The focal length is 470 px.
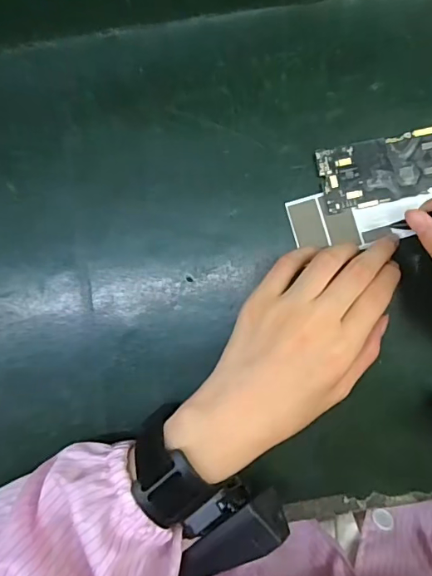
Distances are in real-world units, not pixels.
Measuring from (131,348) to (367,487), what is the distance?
0.188m

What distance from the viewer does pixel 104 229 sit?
338 mm

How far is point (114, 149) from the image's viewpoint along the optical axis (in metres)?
0.335

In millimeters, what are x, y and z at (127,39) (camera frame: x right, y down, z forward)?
(-62, -176, 329)

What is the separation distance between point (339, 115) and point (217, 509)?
26.5cm

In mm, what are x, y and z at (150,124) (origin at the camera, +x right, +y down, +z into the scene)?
(-45, -117, 331)

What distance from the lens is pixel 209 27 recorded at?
0.318 meters

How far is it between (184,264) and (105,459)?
0.130m

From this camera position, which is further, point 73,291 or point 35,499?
point 73,291

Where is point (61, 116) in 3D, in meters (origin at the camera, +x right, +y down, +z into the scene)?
(-0.108, -0.123, 0.340)

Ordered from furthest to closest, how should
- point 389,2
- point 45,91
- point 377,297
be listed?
point 45,91
point 389,2
point 377,297

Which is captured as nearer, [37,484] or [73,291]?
[37,484]

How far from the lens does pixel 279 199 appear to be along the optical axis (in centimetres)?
32.0

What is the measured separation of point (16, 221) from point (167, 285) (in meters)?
0.118

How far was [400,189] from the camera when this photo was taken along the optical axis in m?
0.302

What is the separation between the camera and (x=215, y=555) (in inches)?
11.22

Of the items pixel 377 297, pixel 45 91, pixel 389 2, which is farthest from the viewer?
pixel 45 91

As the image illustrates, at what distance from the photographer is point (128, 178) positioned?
0.333m

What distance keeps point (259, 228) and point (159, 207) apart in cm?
7.2

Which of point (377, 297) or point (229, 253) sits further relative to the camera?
point (229, 253)

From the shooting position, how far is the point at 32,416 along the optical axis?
0.350m

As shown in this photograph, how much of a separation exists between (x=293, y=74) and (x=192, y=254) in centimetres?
14.6

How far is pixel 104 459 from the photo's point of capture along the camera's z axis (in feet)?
0.978
